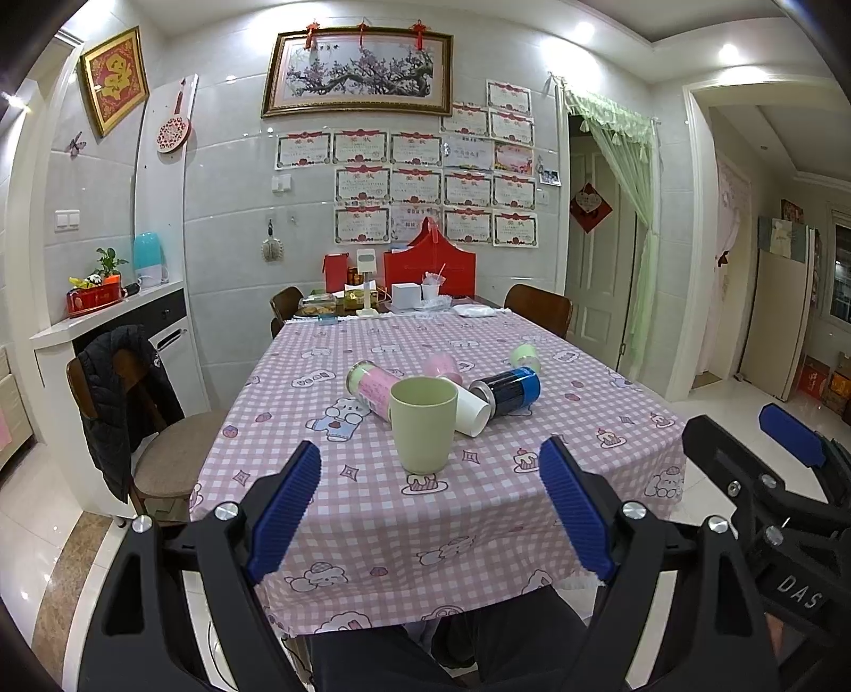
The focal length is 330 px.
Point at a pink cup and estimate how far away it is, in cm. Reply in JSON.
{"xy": [441, 363], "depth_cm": 59.1}
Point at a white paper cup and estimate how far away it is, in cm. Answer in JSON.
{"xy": [474, 412], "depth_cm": 44.8}
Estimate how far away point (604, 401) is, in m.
0.56
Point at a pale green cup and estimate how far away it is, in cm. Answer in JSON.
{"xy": [418, 441], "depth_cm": 36.1}
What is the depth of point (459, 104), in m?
1.37
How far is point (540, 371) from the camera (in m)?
0.70
